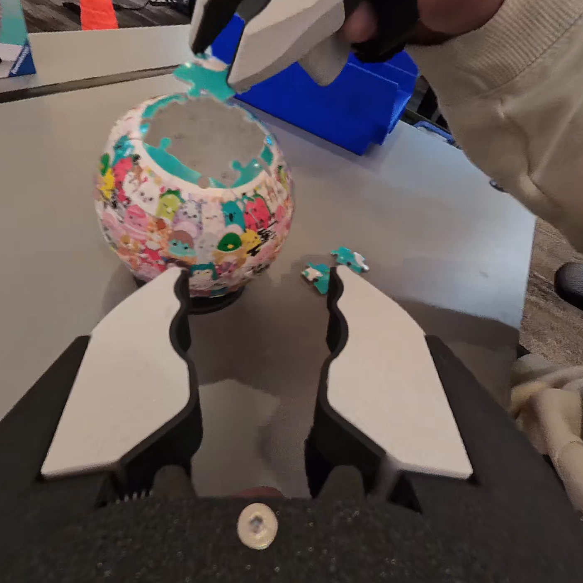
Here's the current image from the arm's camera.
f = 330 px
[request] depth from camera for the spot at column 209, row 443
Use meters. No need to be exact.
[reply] 0.19
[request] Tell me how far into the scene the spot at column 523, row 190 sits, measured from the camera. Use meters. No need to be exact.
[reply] 0.28
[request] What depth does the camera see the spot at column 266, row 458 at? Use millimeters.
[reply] 198
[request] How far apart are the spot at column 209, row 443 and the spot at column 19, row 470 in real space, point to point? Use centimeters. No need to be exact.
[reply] 15
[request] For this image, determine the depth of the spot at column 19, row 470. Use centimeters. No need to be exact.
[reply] 6
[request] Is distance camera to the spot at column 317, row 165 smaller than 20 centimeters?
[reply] No.
